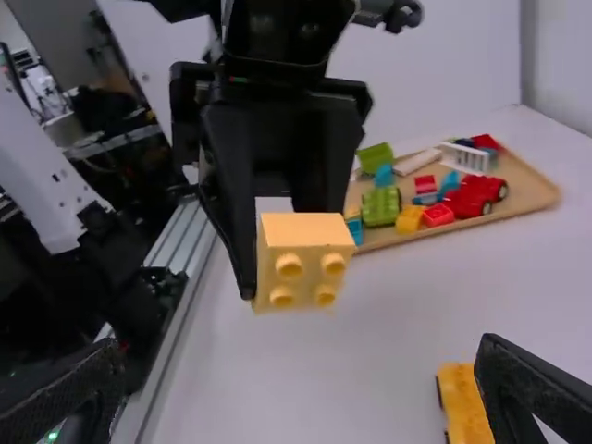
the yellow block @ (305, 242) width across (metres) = 0.032
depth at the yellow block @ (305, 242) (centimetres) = 12.3
